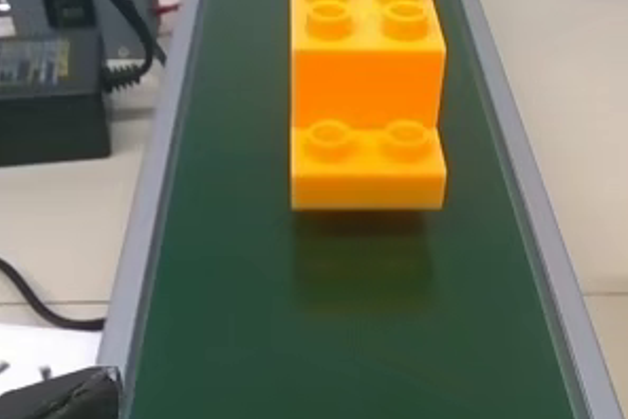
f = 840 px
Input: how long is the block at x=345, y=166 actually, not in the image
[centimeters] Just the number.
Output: 3.2
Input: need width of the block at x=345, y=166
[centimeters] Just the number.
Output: 1.7
